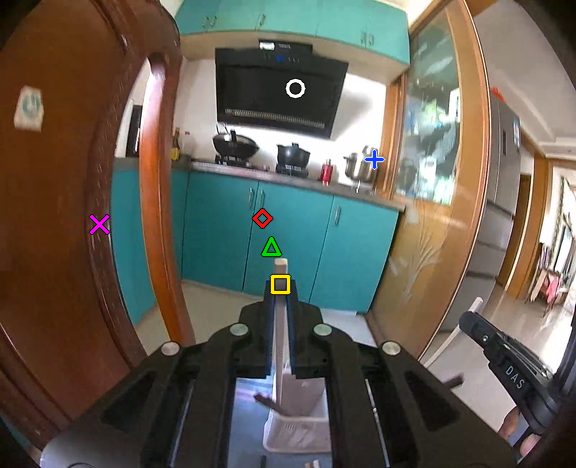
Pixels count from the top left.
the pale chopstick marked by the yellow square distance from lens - 12 cm
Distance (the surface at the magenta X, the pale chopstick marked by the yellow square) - 14 cm
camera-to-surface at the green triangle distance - 125 cm
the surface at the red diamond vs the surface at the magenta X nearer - The surface at the magenta X
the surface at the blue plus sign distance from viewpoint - 140 cm
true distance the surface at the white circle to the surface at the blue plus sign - 74 cm
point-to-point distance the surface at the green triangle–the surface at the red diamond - 17 cm
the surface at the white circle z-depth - 124 cm
